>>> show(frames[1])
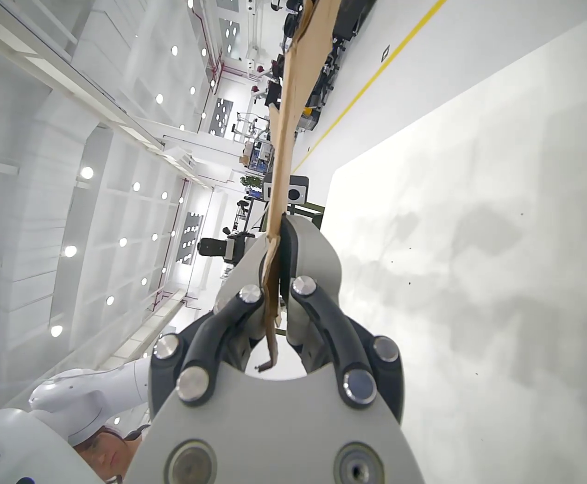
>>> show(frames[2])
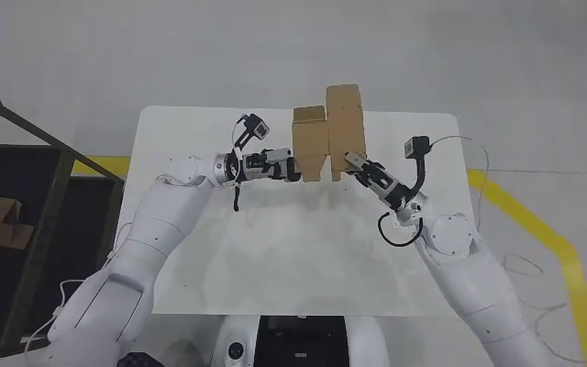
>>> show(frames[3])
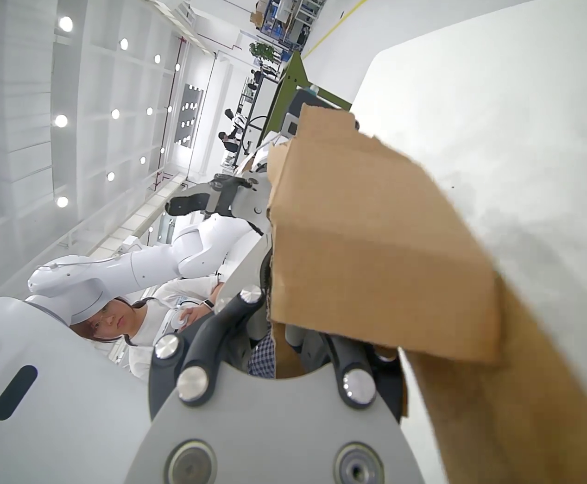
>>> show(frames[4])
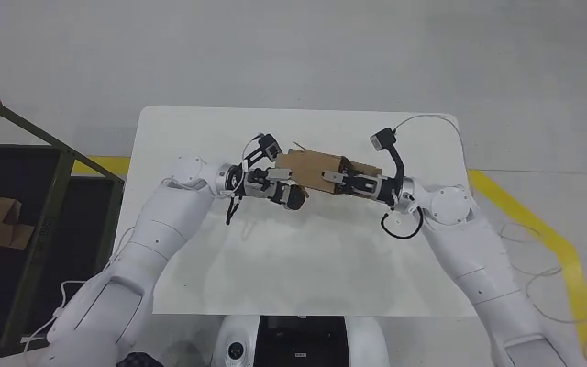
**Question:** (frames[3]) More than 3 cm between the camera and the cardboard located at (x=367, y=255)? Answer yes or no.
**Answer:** Yes.

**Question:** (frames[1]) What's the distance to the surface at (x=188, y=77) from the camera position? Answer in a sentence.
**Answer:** The camera is 538 cm from the surface at (x=188, y=77).

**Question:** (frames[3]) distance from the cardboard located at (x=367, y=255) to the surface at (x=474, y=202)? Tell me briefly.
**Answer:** Approximately 24 cm.

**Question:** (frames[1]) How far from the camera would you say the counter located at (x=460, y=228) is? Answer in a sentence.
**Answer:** It's about 26 cm away.

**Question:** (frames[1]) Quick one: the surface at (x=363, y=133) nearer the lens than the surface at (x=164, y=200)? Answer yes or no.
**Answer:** Yes.

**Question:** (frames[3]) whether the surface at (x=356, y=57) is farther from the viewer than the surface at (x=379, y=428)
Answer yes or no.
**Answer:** Yes.

